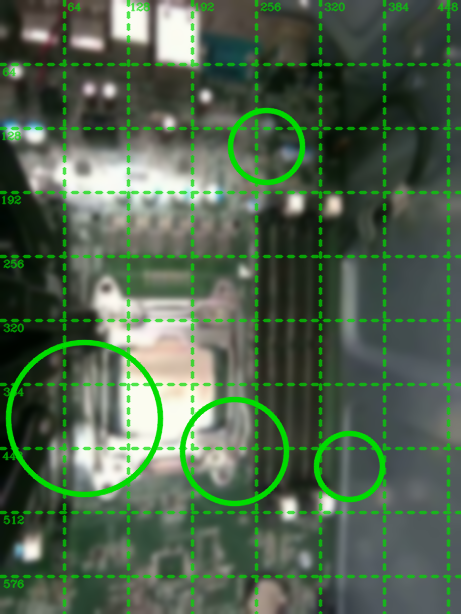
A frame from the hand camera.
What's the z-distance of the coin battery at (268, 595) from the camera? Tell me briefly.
About 0.194 m from the camera.
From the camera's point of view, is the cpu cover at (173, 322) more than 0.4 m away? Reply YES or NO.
NO.
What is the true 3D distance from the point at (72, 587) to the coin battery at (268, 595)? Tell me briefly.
Estimated: 0.097 m.
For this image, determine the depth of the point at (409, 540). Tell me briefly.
Roughly 0.154 m from the viewpoint.
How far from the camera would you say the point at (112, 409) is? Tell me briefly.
Looks like 0.173 m.
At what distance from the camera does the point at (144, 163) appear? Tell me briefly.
Approximately 0.177 m.
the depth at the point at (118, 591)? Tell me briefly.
Depth: 0.183 m.
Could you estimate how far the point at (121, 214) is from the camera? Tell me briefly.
Looks like 0.175 m.
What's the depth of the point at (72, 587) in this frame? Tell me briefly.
Approximately 0.177 m.
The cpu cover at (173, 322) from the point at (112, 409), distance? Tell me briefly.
Somewhere around 0.048 m.
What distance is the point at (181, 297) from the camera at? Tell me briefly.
Somewhere near 0.183 m.
